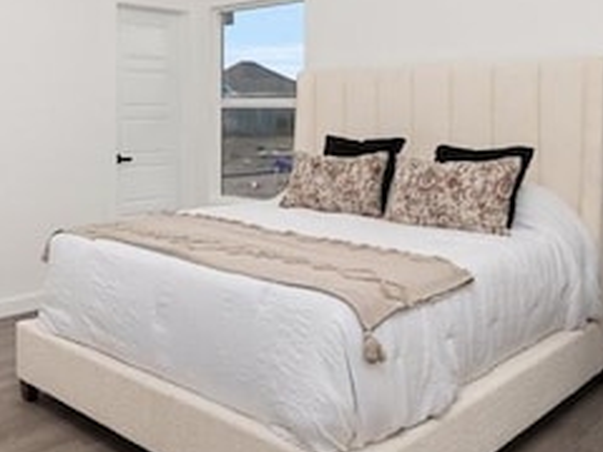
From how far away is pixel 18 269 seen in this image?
428 cm

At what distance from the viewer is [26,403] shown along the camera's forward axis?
3.06m

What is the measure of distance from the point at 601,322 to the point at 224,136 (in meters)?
2.77

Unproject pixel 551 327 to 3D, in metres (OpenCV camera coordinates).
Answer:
(0.96, 0.38, 3.32)

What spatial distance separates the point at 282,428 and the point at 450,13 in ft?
8.97

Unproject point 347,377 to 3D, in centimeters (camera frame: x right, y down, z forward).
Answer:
(10, 40, 211)

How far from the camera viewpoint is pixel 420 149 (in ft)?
13.6

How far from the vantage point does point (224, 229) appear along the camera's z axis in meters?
3.15

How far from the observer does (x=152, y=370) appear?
257cm

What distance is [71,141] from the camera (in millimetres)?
4485

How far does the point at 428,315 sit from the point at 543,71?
1.85 m

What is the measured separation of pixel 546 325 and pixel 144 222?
1.70 metres

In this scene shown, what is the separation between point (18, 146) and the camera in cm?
417

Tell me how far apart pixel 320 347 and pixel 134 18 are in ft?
11.8

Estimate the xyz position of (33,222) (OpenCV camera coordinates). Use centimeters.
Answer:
(-170, -1, 433)

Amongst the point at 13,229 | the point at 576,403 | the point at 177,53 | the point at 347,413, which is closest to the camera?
the point at 347,413

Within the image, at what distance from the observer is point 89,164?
4614mm

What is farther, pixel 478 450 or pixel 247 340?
pixel 478 450

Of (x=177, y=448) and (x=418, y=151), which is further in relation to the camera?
(x=418, y=151)

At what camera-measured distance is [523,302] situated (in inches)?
120

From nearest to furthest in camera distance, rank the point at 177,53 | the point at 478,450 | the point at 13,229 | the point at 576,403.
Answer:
the point at 478,450 → the point at 576,403 → the point at 13,229 → the point at 177,53

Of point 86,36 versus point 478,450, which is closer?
point 478,450

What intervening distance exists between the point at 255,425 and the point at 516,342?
121cm
